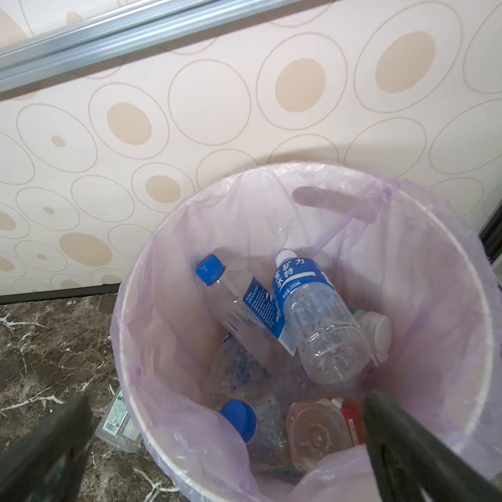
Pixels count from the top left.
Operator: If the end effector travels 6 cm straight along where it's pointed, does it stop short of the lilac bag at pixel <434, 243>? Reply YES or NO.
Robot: YES
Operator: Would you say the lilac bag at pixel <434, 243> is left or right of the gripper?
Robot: That's right.
